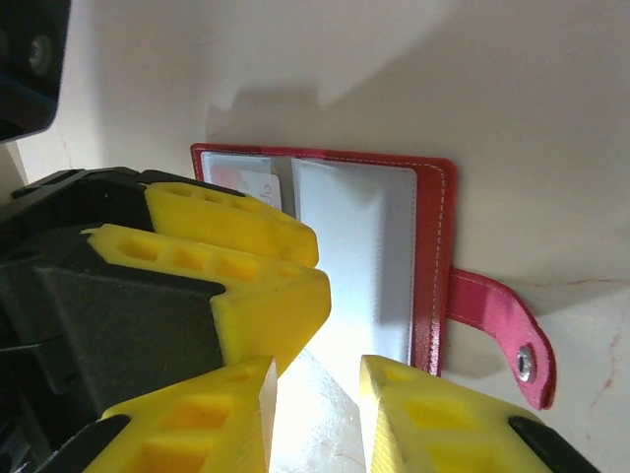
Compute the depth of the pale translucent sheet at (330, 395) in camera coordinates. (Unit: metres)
0.216 m
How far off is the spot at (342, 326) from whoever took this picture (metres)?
0.184 m
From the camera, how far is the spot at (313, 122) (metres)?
0.166 m
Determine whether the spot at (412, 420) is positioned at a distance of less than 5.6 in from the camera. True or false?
True
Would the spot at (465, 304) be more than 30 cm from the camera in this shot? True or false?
False
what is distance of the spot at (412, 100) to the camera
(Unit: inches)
5.3 in
